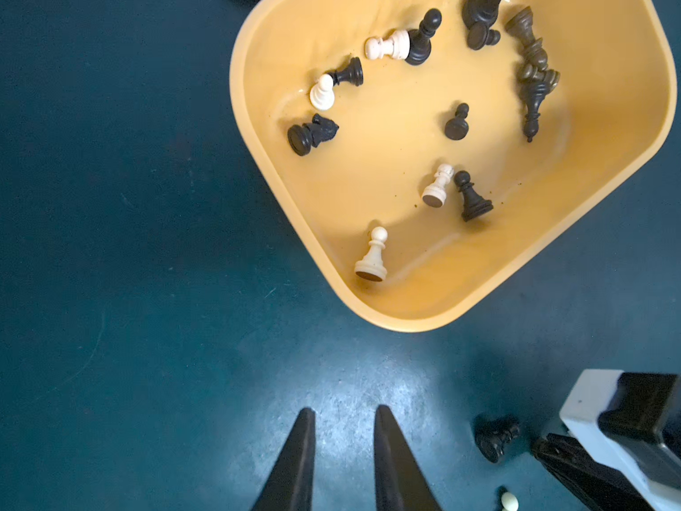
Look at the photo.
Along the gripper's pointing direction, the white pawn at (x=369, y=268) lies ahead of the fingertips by 0.102 metres.
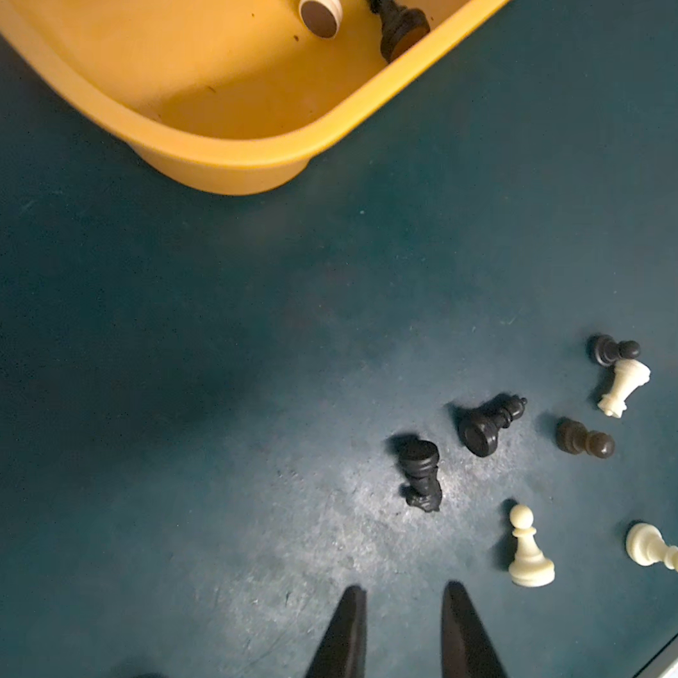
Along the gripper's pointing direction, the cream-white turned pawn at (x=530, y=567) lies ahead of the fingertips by 0.078 metres.
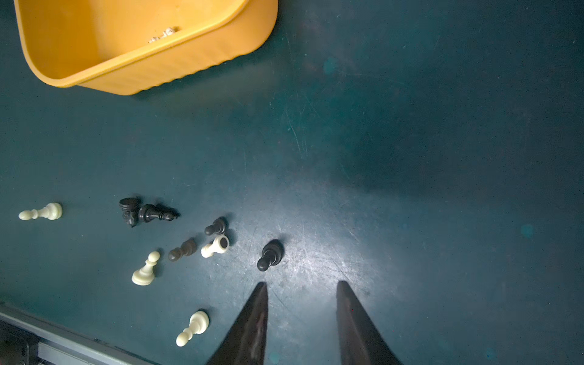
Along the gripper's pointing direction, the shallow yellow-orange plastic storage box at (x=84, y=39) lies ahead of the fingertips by 0.203 metres.
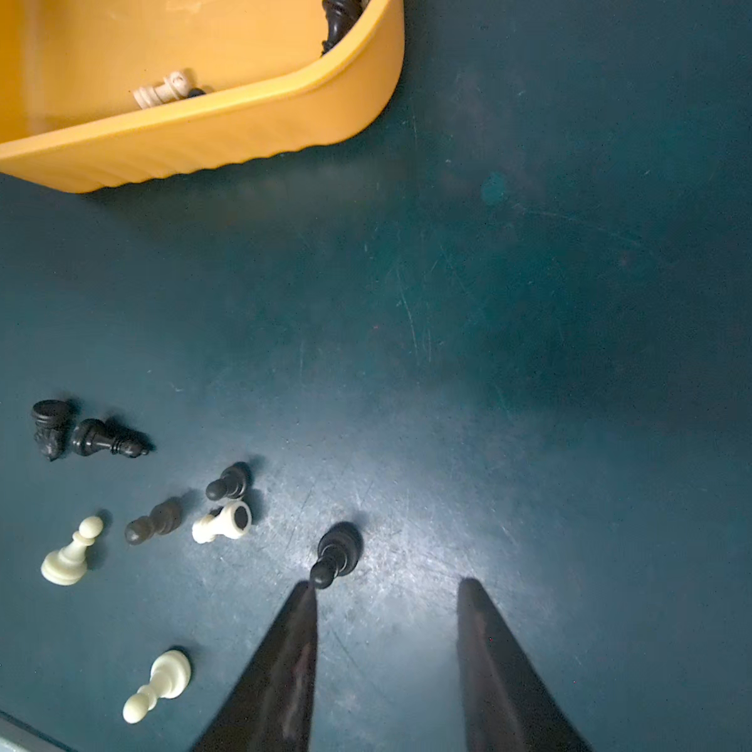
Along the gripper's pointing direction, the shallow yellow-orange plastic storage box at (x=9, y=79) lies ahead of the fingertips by 0.214 metres.
